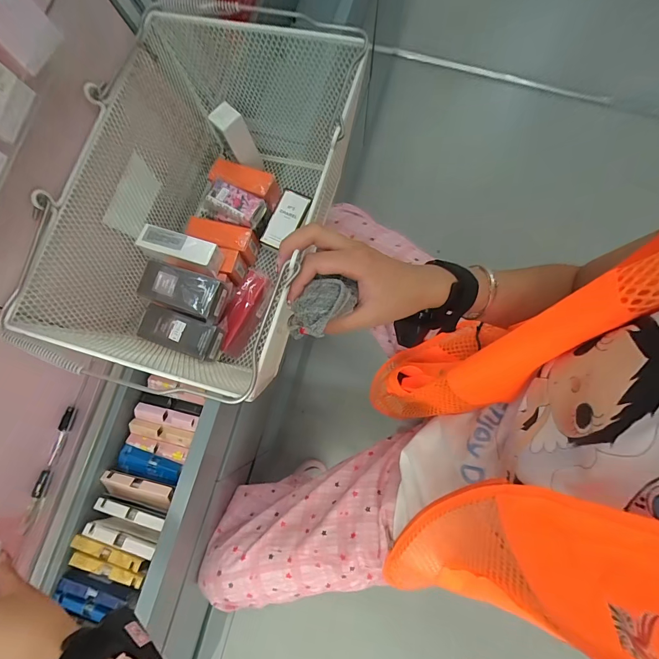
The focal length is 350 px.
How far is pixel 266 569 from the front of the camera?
1.627 ft

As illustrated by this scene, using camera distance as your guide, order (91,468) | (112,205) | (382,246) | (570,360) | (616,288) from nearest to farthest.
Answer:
1. (616,288)
2. (570,360)
3. (112,205)
4. (91,468)
5. (382,246)

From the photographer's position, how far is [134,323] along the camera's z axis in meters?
0.444

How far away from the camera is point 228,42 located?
0.399 metres

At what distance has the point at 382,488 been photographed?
51.6 centimetres

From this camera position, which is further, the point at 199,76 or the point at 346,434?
the point at 346,434

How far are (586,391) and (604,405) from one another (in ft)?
0.075

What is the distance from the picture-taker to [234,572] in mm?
502

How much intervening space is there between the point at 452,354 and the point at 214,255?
0.375 m

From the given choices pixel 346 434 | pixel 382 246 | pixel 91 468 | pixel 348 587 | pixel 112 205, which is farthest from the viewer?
pixel 346 434

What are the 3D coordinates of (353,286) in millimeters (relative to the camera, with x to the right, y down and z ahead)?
(21, -36, 308)

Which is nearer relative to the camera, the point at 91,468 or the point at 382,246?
the point at 91,468

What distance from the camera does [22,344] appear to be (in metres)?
0.311

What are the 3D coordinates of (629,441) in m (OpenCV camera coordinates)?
(0.180, 0.068, 0.205)

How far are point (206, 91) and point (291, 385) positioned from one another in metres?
0.807

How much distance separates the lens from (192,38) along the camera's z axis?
1.321 ft

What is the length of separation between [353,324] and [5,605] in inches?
14.05

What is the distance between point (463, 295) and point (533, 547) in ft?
0.699

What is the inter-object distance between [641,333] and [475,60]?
1890mm

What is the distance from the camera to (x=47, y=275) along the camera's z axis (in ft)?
1.148

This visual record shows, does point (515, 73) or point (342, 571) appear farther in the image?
point (515, 73)

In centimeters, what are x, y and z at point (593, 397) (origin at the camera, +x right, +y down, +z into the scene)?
(18.6, 4.9, 24.3)

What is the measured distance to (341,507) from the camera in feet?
1.686
